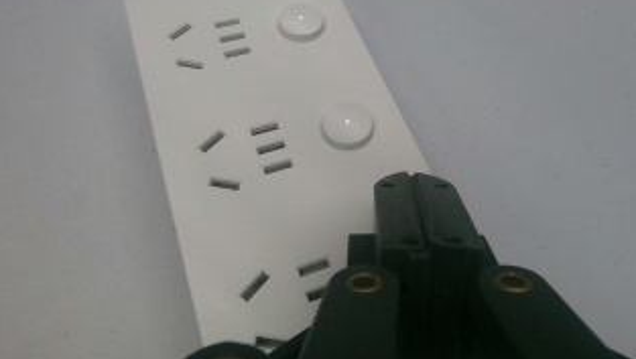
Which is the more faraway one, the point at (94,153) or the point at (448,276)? The point at (94,153).
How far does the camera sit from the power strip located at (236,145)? 12.1cm.
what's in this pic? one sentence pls A black gripper is over a white power strip with slotted sockets and round buttons, lying on a plain pale surface.
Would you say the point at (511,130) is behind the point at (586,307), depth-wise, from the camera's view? Yes.
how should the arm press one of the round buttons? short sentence Keep the jaws closed and push straight down on the center of the button with the fingertips.
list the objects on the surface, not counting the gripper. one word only Powerstrip
